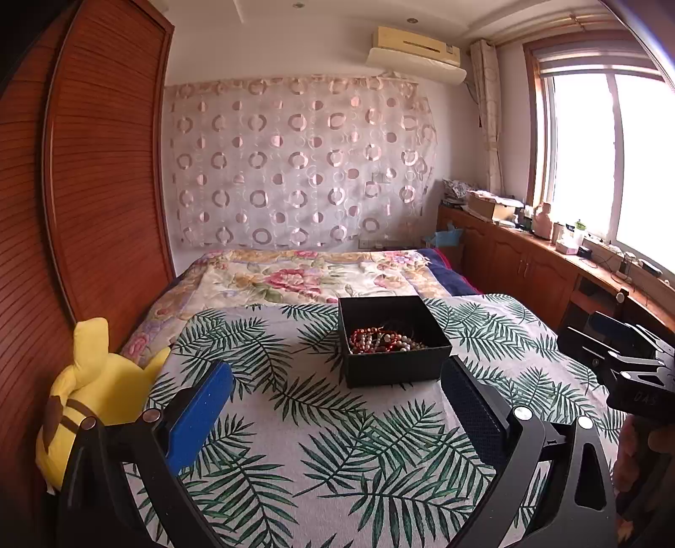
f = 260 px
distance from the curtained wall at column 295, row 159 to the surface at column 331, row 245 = 0.82 m.
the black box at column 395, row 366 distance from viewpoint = 0.29 m.
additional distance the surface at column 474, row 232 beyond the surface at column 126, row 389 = 1.39 m.
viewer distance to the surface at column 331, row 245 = 2.29 m.
